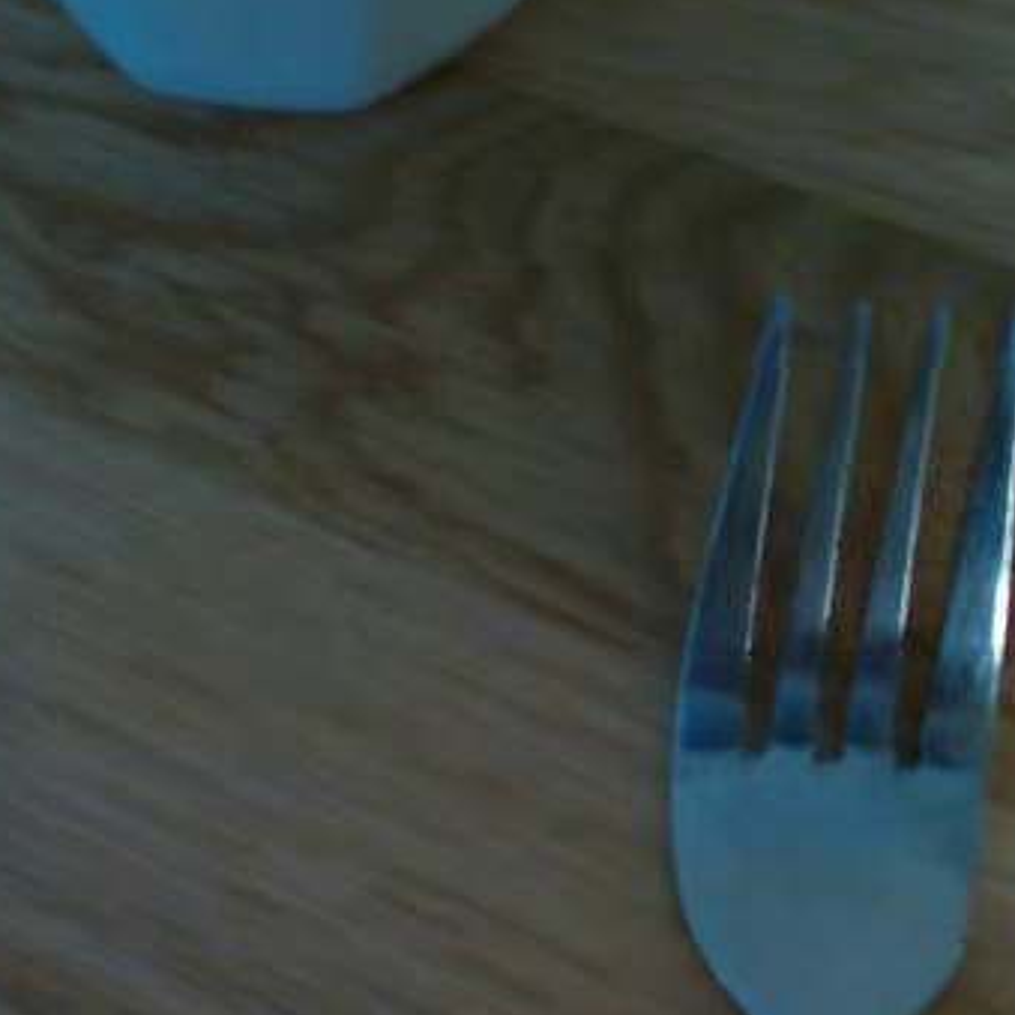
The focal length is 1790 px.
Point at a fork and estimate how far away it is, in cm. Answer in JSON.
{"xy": [824, 866], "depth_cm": 17.3}
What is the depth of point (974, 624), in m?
0.180
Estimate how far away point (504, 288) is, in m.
0.195
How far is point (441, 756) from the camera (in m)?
0.183
